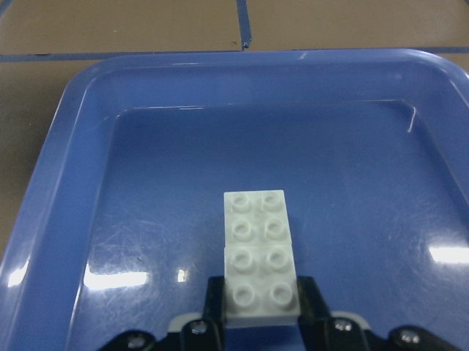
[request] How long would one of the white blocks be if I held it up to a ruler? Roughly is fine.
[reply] ~0.07 meters
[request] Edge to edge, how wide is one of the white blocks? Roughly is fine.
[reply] ~0.03 meters
